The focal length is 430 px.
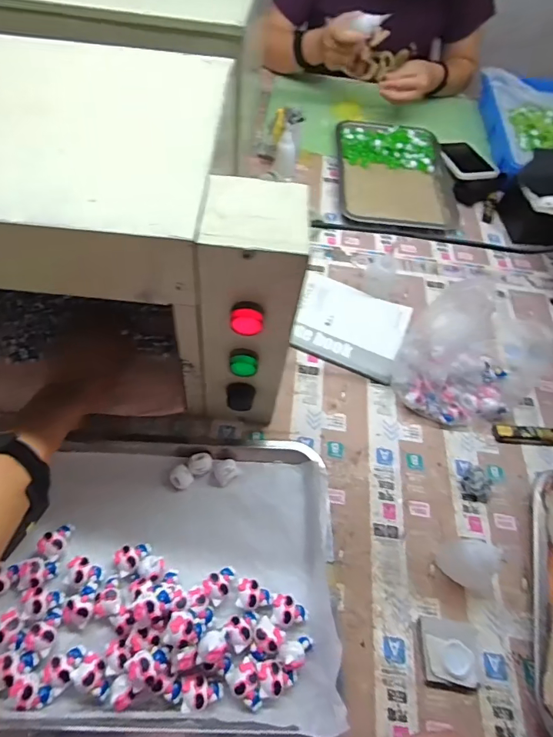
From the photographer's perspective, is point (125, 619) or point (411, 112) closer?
point (125, 619)

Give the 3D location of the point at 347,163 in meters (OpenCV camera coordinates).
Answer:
(0.134, -0.393, 0.817)

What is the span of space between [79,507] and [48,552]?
50 millimetres

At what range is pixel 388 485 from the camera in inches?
20.10

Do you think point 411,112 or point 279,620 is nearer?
point 279,620

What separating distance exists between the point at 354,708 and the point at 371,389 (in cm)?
32.5

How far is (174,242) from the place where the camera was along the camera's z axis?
0.296m

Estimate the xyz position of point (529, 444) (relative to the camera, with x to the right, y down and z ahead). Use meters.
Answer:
(0.304, 0.090, 0.547)

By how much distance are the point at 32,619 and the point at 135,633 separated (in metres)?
0.096

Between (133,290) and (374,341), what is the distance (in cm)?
36.8

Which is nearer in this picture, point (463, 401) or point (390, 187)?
point (463, 401)

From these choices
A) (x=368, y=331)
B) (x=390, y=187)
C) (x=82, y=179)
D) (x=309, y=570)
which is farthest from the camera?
(x=390, y=187)

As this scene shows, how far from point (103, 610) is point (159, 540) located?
0.265 ft

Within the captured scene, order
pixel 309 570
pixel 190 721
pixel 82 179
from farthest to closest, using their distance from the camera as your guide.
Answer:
pixel 309 570, pixel 190 721, pixel 82 179

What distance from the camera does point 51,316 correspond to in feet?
1.801

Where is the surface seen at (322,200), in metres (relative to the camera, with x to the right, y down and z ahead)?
(0.081, -0.301, 0.764)

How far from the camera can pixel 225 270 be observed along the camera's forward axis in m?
0.317

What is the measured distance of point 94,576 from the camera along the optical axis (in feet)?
1.349

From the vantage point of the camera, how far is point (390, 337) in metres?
0.610

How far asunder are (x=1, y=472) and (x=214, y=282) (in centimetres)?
21.6

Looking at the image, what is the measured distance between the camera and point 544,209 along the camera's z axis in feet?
2.170

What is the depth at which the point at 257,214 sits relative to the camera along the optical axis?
31.5 cm

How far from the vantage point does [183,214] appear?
0.988ft
